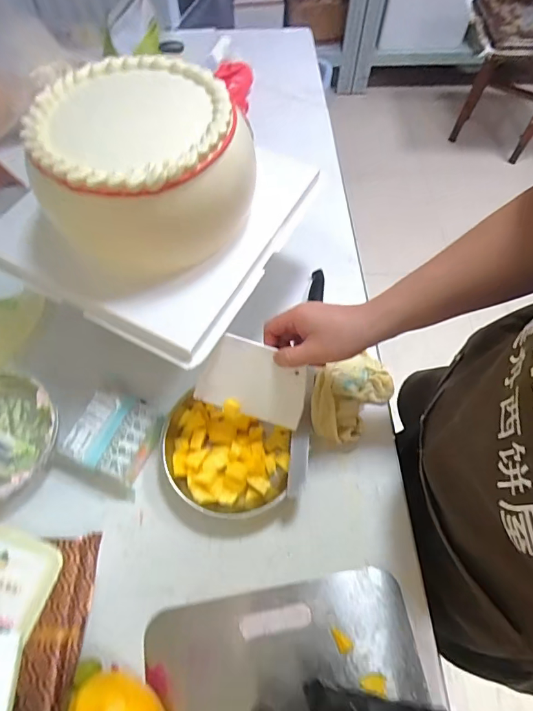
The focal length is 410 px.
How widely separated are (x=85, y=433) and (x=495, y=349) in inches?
19.64

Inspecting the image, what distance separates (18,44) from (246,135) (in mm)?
600

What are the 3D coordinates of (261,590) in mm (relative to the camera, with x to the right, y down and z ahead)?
(-6, 276, 488)

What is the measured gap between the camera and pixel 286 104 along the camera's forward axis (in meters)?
0.886

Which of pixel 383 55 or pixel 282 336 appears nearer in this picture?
pixel 282 336

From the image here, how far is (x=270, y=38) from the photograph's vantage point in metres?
0.958

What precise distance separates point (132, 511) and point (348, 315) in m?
0.361

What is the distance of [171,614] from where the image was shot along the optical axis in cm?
47.4

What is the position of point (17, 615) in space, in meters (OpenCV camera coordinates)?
(-0.258, 0.269, 0.428)

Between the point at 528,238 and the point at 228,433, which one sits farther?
the point at 228,433

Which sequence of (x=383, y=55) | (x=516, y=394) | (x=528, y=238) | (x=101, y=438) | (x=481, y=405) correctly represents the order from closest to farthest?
(x=516, y=394) < (x=481, y=405) < (x=528, y=238) < (x=101, y=438) < (x=383, y=55)

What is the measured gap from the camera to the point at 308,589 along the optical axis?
487 mm

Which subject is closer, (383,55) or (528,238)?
(528,238)

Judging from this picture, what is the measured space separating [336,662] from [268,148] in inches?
36.24

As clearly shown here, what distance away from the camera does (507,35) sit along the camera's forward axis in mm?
1535

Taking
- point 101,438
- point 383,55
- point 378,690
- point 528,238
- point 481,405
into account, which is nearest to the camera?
point 481,405

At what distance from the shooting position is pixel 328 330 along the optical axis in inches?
17.57

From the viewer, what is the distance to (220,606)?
0.481 m

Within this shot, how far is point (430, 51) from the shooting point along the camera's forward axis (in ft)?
6.373

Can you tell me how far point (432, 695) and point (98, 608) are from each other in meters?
0.373

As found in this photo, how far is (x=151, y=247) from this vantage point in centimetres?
46.8

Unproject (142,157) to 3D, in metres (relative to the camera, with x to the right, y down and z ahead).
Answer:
(-0.162, -0.258, 0.540)

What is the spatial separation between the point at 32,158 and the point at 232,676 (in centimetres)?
58.6
